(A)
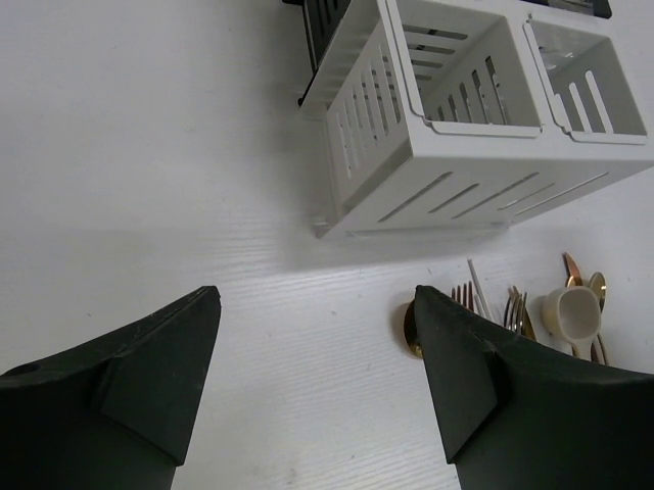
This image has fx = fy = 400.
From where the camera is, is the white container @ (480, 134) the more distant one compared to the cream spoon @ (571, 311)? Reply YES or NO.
NO
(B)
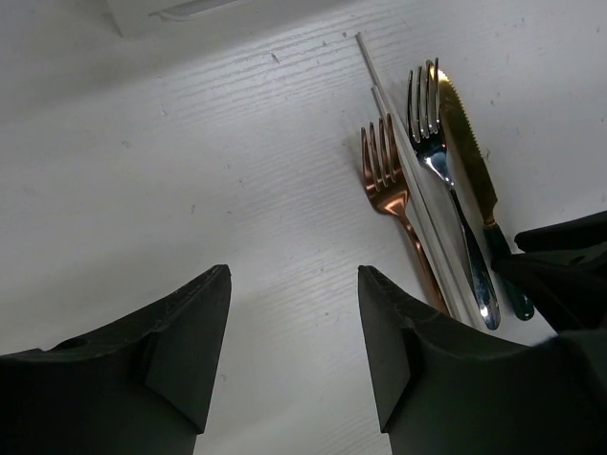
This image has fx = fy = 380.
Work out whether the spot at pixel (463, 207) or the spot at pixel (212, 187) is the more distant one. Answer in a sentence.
I'd go with the spot at pixel (463, 207).
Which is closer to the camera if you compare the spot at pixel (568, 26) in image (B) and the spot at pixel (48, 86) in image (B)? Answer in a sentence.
The nearer one is the spot at pixel (48, 86) in image (B).
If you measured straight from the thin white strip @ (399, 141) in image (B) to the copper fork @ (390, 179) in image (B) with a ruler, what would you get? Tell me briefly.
Around 2.4 cm.
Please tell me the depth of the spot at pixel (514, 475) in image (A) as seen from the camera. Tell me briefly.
Around 7.4 cm.
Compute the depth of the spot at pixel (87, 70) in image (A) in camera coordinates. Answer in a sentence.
It's 26.6 cm away.
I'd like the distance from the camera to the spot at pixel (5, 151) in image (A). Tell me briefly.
Roughly 23.7 cm.
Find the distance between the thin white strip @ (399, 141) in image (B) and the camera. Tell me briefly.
23.1 cm, roughly.
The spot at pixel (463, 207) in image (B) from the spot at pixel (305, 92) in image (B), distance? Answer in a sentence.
My estimate is 13.0 cm.
